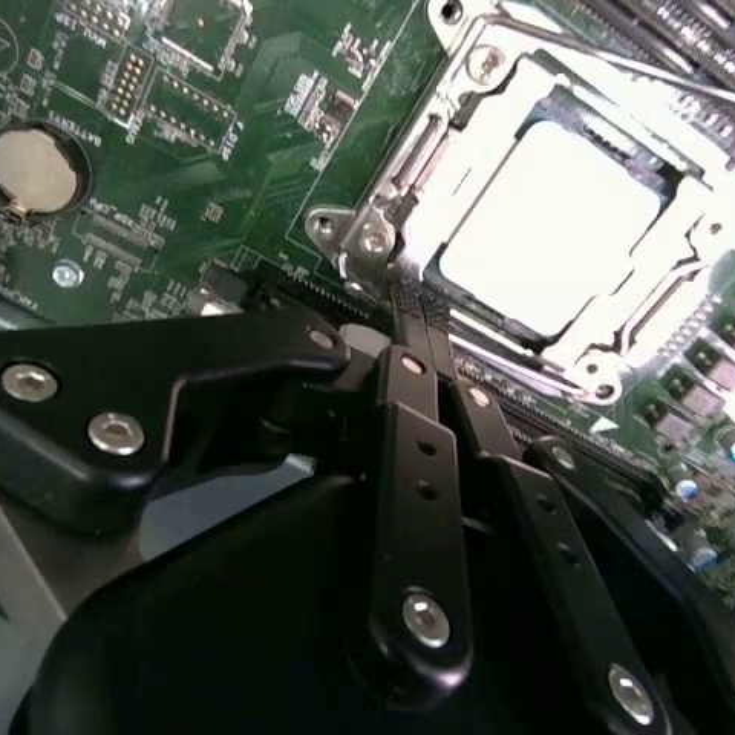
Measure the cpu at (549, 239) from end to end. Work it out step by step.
Real size ≈ 4.3 cm
Edge pixels: (499, 310), (608, 158)
Size in the image = sqrt((608 - 499)^2 + (310 - 158)^2) = 187 px
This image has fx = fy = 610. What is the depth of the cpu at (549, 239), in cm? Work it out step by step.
Depth = focal length * real size / size in the image = 610 * 4.3 / 187 = 14.0 cm
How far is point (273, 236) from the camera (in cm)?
15.6
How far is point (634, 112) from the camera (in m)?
0.139
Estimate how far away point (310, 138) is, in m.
0.144
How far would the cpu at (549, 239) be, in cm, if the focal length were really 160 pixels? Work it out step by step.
Depth = focal length * real size / size in the image = 160 * 4.3 / 187 = 3.7 cm
